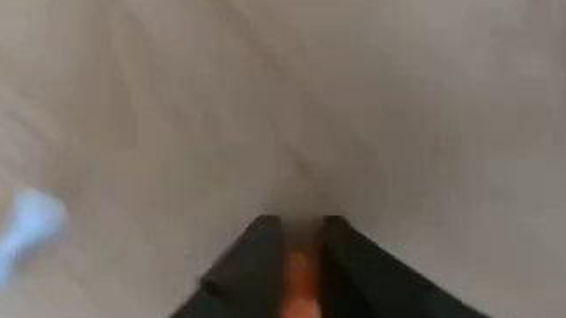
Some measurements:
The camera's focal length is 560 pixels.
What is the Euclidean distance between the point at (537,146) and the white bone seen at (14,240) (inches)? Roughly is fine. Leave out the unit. 4
